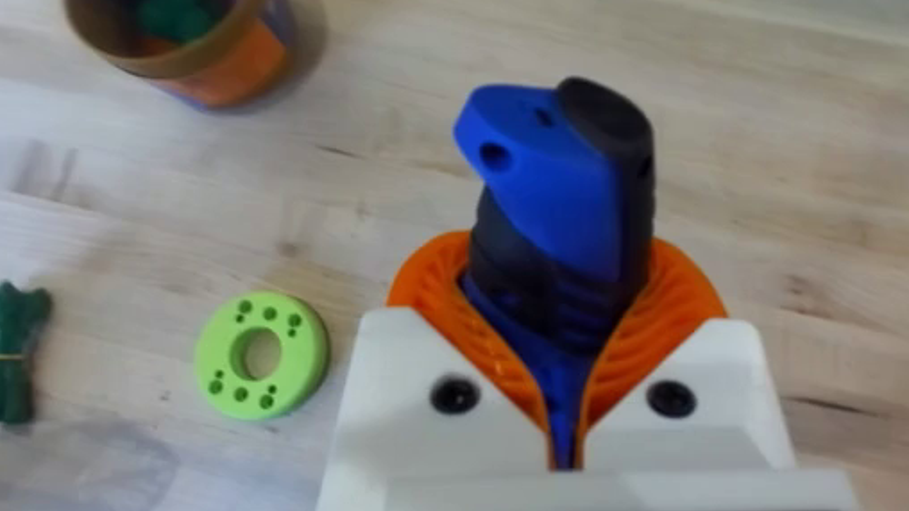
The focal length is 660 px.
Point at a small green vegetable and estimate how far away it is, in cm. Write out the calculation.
Location: (8, 347)
Edge pixels: (1, 422), (23, 290)
Span in the image = sqrt((23 - 1)^2 + (422 - 290)^2) = 134 px
Physical span: about 9.6 cm
Distance from the camera = focal length * physical span / span in the image = 660 * 9.6 / 134 = 47.3 cm
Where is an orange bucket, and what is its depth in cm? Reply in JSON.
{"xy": [233, 63], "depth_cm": 48.0}
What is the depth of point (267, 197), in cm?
52.3
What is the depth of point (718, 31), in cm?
54.3
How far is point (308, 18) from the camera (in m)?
0.573
